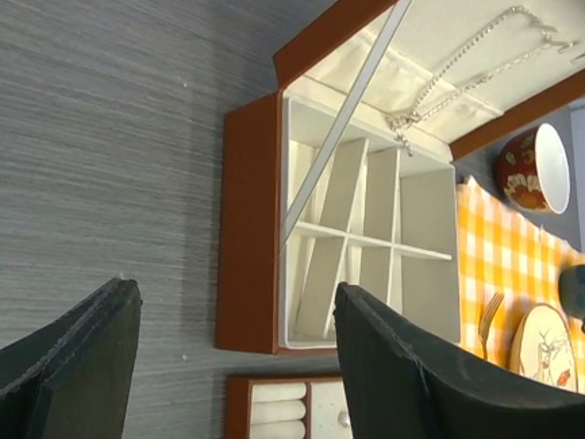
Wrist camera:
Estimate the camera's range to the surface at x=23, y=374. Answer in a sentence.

That's 7.6 centimetres.

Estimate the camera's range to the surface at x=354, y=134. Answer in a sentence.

That's 41.8 centimetres.

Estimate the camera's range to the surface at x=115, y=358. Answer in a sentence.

That's 11.4 centimetres.

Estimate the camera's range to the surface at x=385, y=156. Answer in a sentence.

That's 45.4 centimetres.

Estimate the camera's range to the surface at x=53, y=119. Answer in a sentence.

That's 29.5 centimetres.

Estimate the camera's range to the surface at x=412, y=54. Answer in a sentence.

That's 37.7 centimetres.

